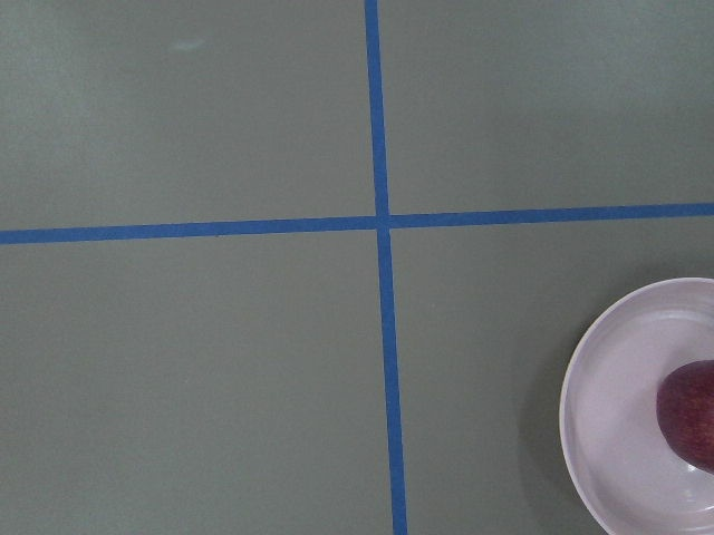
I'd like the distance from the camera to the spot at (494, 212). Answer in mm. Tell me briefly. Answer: Close to 397 mm.
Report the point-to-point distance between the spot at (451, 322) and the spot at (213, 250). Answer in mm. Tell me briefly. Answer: 186 mm
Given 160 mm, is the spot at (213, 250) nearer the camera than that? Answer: No
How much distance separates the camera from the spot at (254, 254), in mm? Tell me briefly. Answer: That's 388 mm.
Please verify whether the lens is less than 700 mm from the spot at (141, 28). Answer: Yes
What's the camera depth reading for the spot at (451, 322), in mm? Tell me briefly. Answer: 388 mm or so.
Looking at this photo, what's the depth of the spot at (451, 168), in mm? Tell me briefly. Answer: It's 400 mm away.
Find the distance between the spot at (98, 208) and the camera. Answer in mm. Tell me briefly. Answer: The spot at (98, 208) sits about 388 mm away.
